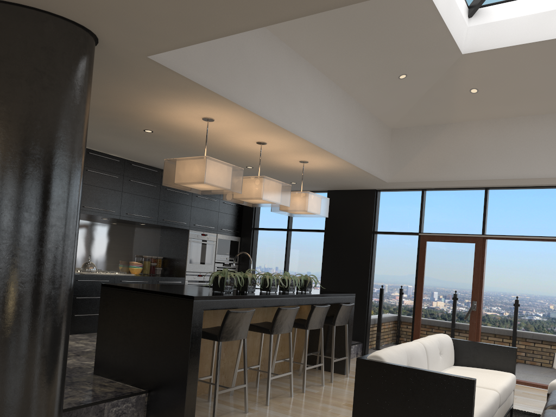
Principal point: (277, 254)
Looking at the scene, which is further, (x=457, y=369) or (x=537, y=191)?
(x=537, y=191)

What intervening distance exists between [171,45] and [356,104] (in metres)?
3.53

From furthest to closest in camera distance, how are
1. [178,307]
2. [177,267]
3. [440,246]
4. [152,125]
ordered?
[177,267] → [440,246] → [152,125] → [178,307]

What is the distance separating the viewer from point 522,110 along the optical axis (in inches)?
242

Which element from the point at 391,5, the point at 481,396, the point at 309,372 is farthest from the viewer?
the point at 309,372

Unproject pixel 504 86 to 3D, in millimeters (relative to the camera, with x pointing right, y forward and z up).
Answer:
(2737, 5800, 2031)

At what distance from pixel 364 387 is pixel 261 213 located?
20.1 ft

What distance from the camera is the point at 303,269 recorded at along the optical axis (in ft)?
28.3

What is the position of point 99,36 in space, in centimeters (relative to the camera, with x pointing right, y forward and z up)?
(-115, 307, 139)

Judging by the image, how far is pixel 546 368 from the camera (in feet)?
26.2

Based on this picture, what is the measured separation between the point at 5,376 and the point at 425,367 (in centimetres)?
314

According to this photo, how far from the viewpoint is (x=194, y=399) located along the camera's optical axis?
3889 millimetres

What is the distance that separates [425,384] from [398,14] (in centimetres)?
345

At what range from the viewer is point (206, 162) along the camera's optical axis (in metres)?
4.30

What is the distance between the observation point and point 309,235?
860 centimetres

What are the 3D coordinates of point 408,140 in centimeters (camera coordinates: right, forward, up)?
(192, 707, 167)

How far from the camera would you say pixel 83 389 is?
3.96 meters

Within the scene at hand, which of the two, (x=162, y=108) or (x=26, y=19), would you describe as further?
(x=162, y=108)

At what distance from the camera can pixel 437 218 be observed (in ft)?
24.2

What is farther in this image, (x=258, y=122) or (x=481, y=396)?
(x=258, y=122)

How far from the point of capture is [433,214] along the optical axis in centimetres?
741

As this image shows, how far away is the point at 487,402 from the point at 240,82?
10.6 ft

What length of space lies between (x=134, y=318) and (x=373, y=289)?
4.64m
